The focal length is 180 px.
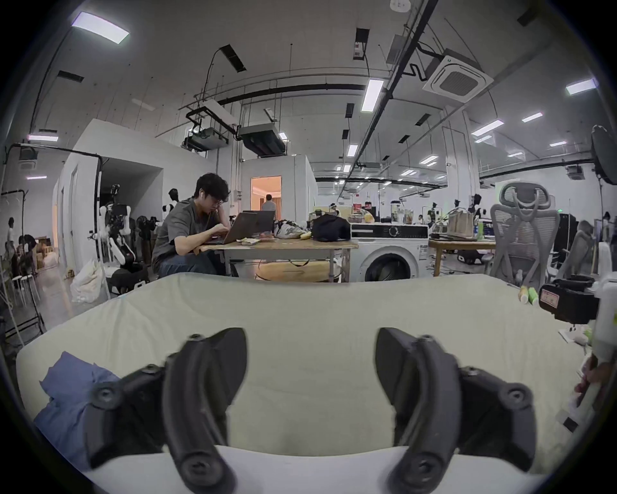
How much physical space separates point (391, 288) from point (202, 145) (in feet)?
20.449

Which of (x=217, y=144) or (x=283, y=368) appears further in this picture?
(x=217, y=144)

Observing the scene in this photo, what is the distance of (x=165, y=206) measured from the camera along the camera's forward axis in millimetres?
2609

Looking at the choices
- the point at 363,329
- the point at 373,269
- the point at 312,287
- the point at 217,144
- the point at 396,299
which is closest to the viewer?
the point at 363,329

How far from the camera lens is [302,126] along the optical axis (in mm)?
5989

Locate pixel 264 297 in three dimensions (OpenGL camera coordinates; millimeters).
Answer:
(-171, -196, -685)

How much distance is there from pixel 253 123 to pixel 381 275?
687.6cm

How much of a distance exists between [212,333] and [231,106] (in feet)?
21.810

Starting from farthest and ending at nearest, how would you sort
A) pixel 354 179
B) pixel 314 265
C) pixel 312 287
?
1. pixel 354 179
2. pixel 314 265
3. pixel 312 287

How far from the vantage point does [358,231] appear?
1.167 metres

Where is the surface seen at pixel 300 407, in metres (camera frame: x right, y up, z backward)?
(-0.014, -0.262, -0.225)

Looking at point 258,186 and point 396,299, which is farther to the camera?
point 258,186

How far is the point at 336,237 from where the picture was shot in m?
1.129

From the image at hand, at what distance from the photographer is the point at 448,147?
4.573m

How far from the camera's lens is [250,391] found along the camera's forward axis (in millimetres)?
251

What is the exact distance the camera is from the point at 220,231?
3.530ft

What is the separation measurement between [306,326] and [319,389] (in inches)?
8.76

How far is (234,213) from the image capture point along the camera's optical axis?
556.0 centimetres

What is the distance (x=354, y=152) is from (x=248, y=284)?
22.914ft

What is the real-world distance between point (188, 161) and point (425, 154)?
27.886 ft

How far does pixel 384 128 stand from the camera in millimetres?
6062

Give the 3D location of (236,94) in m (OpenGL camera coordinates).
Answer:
(-1.943, 4.089, -3.499)

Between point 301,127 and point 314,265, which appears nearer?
point 314,265
